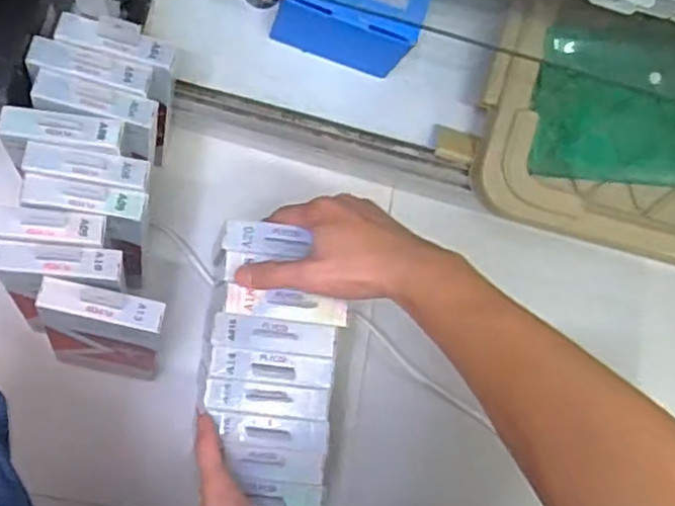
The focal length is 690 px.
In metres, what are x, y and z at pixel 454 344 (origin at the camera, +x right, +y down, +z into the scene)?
(0.073, 0.059, 0.461)

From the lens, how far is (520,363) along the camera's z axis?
42.9cm

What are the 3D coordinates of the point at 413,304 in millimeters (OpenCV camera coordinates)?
(49, 34, 478)

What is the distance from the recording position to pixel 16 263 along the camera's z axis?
0.522 metres

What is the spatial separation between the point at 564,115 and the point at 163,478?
0.552 meters

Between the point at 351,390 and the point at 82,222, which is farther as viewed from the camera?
the point at 351,390

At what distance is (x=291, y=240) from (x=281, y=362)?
0.327 feet

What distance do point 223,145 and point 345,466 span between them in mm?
384

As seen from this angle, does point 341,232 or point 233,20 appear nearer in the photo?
point 341,232

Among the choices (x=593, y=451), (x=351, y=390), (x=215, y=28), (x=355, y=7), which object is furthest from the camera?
(x=351, y=390)

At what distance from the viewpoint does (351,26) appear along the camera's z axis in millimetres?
655

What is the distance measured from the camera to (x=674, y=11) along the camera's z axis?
536 millimetres

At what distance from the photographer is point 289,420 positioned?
0.554 meters

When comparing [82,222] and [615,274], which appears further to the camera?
[615,274]

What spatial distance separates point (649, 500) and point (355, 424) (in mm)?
445

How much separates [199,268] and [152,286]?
57 mm

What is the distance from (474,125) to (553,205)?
11.4 cm

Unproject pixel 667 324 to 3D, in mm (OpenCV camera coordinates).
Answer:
(398, 88, 927)

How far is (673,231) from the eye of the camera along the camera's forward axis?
76.9 cm

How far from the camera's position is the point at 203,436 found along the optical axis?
0.516m

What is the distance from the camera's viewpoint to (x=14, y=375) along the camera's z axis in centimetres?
69.5

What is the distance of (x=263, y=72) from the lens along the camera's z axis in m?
0.706

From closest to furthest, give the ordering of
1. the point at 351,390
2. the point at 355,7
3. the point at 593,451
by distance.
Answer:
1. the point at 593,451
2. the point at 355,7
3. the point at 351,390
